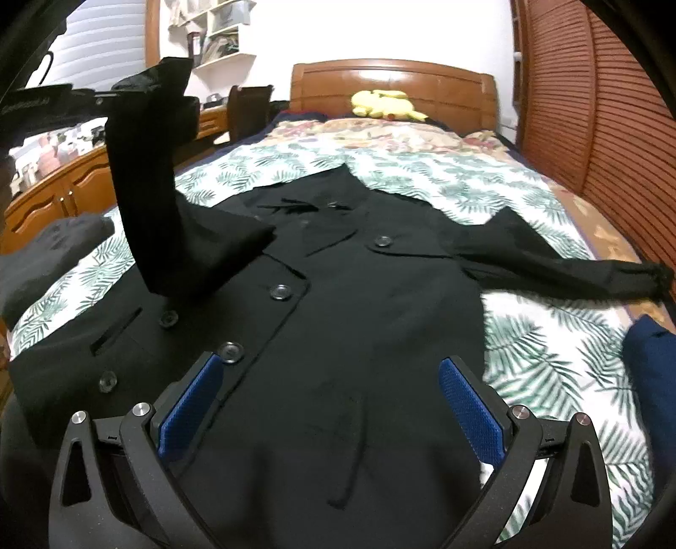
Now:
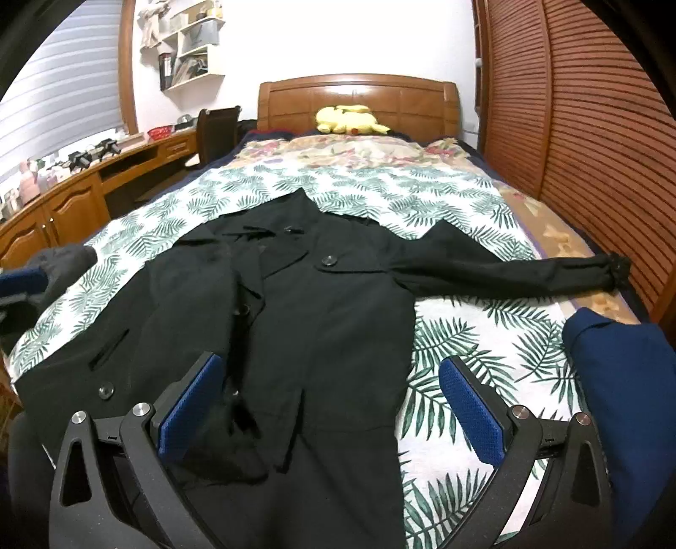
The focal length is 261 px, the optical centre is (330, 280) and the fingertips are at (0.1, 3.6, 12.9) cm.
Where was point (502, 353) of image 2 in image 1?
[569, 358]
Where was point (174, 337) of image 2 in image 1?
[196, 321]
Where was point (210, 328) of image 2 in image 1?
[239, 312]
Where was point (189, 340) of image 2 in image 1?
[213, 324]
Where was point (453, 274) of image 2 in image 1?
[520, 265]
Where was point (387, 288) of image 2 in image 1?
[453, 275]
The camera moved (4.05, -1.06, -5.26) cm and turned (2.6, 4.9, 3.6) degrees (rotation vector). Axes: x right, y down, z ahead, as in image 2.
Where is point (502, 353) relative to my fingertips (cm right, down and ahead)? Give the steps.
Match in image 1: (569, 358)
Lens distortion: too large to triangulate
Depth by eye ≈ 25.1 cm
Right of the camera ≈ 20.5 cm
Down from the camera ≈ 8.6 cm
Offset = (right, down, depth) − fingertips = (20.5, 8.6, 25.1) − (0.1, 3.6, 12.9) = (20.4, 5.0, 12.2) cm
If I closed now, would that point be between the fingertips? no
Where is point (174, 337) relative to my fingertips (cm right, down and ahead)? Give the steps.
Match in image 1: (196, 321)
Lens distortion: too large to triangulate
Depth by eye ≈ 24.2 cm
Right of the camera ≈ -16.9 cm
Down from the camera ≈ 6.2 cm
Offset = (right, down, depth) − fingertips = (-16.9, 6.2, 24.2) − (0.1, 3.6, 12.9) = (-17.0, 2.6, 11.3) cm
If I closed now, would that point be between the fingertips? no
